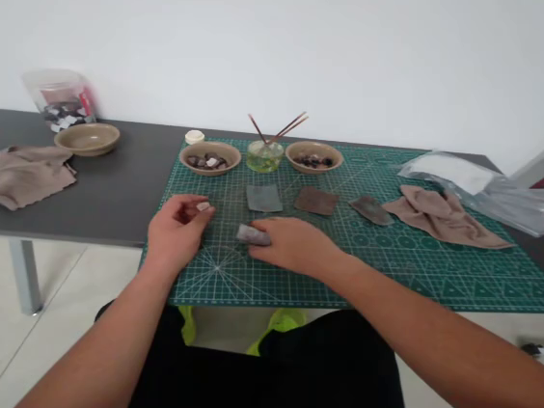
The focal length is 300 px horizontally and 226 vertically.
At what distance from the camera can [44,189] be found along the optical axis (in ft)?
1.561

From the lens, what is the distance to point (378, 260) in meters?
0.483

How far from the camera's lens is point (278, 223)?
396 mm

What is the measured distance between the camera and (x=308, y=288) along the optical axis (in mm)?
439

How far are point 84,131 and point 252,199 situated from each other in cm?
38.0

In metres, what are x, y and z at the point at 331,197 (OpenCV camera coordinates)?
(0.107, -0.017, 0.562)

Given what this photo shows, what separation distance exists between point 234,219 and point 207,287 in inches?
5.31

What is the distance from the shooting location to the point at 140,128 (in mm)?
618

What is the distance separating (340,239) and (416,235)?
0.437 ft

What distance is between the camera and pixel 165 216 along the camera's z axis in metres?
0.392

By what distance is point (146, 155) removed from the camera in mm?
621

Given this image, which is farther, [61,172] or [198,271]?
[61,172]

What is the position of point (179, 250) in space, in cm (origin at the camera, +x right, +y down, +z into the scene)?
(-11.6, 7.6, 38.6)

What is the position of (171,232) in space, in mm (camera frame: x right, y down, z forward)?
(-130, 48, 389)

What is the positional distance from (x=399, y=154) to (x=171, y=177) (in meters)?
0.516

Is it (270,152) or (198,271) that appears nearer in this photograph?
(198,271)

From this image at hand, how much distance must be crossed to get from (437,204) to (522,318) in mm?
1100

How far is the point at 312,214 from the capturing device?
1.722ft

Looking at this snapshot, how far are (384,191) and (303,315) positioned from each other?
2.264 feet

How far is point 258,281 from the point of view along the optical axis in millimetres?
438
